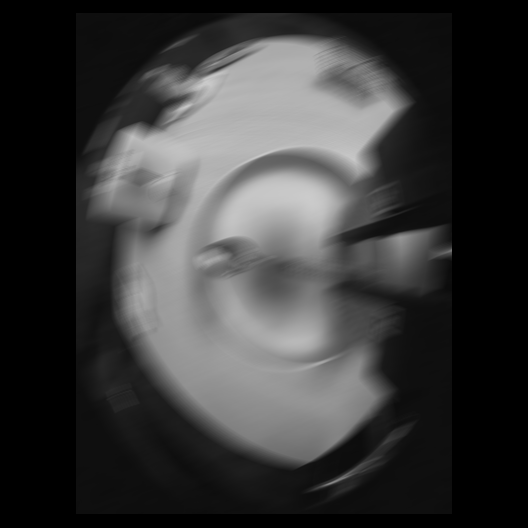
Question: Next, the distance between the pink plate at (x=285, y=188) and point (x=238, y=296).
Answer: Best guess: 12.3 cm.

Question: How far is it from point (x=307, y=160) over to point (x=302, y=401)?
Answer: About 27.2 cm apart.

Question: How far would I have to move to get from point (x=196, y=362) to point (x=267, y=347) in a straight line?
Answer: Somewhere around 16.6 cm.

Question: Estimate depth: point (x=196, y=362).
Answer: I'd estimate 22.4 cm.

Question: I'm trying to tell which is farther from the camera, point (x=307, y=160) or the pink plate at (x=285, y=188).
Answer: Looks like the pink plate at (x=285, y=188).

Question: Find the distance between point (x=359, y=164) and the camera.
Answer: Close to 13.3 cm.

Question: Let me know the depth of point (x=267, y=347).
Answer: Around 15.4 cm.

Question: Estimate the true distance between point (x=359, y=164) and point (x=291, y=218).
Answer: Roughly 11.1 cm.

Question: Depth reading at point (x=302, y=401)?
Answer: Its depth is about 15.9 cm.

